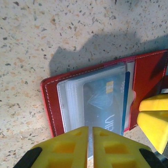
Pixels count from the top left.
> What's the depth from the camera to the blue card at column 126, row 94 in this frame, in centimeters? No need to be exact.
15
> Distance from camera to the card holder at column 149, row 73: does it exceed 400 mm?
no
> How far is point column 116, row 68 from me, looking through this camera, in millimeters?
121
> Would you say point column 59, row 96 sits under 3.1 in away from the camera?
no
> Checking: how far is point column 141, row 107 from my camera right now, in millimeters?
176
